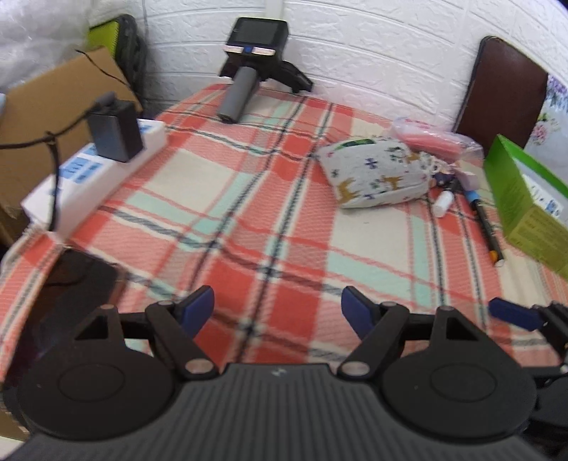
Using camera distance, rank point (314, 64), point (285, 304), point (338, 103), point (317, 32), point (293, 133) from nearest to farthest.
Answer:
point (285, 304)
point (293, 133)
point (317, 32)
point (314, 64)
point (338, 103)

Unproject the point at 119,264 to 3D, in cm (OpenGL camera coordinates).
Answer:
(-12.1, -2.8, -17.7)

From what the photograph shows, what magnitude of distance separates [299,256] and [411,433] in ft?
0.557

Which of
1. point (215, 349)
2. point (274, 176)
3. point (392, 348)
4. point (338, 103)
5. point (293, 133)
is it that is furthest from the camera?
point (338, 103)

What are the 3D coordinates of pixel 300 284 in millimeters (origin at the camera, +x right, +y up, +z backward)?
(17, -40, -188)

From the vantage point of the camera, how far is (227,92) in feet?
1.087

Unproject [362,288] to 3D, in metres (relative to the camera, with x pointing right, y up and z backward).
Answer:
(0.065, -0.045, -0.190)

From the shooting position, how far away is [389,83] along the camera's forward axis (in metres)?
0.401

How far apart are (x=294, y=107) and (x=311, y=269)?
0.296m

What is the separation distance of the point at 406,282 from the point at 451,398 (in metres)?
0.170

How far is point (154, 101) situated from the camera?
0.557 meters

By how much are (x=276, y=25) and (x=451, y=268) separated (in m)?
0.385

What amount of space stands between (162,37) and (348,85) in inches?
16.37

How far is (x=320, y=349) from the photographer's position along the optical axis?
15.8 cm

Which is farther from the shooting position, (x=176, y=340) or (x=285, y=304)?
(x=285, y=304)

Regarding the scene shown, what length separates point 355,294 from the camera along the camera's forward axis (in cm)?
12.6

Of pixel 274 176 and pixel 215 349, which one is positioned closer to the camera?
pixel 215 349

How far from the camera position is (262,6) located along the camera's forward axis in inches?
14.01

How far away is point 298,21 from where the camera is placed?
1.205ft

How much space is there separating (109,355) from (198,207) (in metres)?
0.188

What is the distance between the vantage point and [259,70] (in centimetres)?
34.3

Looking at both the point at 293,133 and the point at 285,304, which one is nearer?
the point at 285,304

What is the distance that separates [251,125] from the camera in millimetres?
340
